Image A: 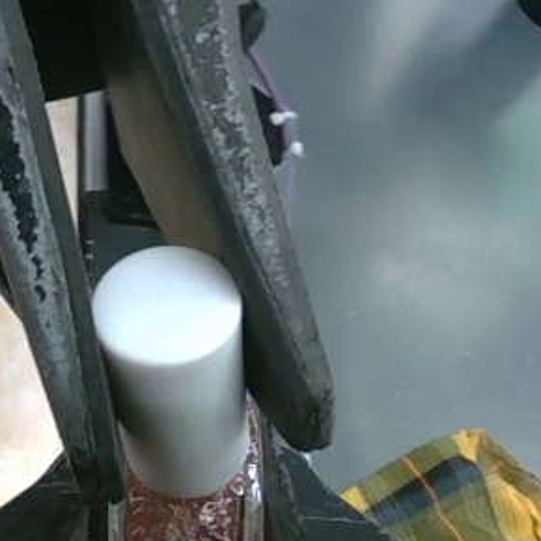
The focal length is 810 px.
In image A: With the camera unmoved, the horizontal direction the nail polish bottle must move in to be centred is right.
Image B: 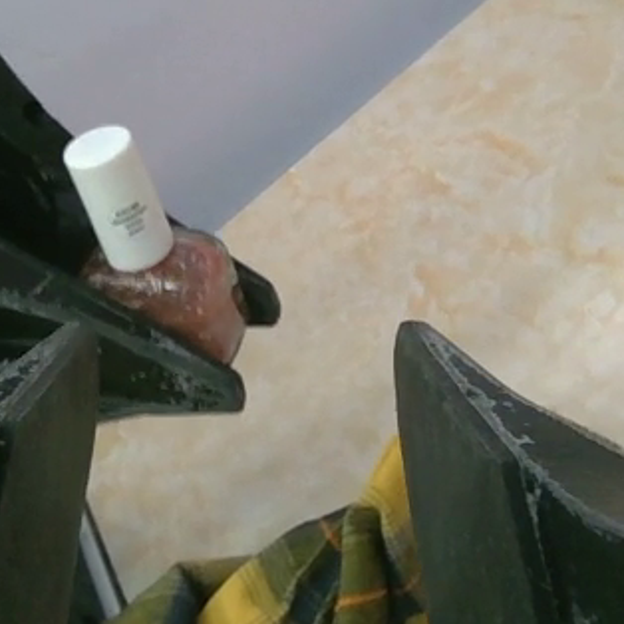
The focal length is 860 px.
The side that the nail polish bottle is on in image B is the left.
